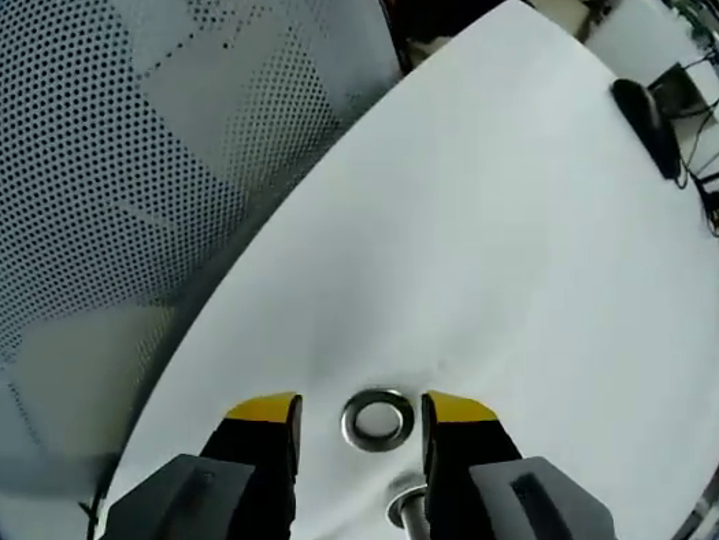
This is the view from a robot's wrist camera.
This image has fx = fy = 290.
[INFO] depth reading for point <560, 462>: 13.1 centimetres
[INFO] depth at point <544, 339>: 13.9 centimetres
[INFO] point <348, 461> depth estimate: 12.9 centimetres
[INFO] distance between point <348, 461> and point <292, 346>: 7.0 centimetres
